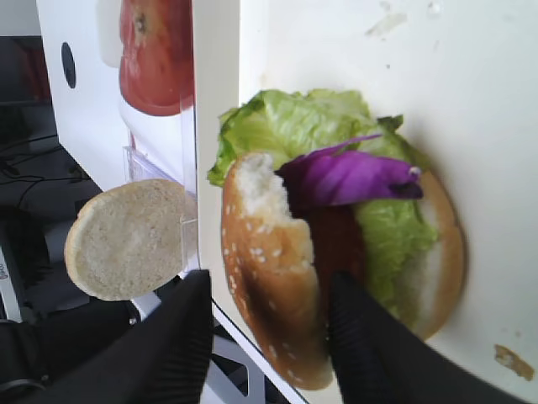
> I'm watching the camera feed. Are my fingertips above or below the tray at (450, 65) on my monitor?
below
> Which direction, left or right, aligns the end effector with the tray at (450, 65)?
right
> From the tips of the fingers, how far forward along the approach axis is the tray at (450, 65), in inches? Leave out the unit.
1.6
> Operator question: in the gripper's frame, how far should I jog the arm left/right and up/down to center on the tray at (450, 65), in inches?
2.3 to the right, 2.5 up
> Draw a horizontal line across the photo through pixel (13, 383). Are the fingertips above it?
yes
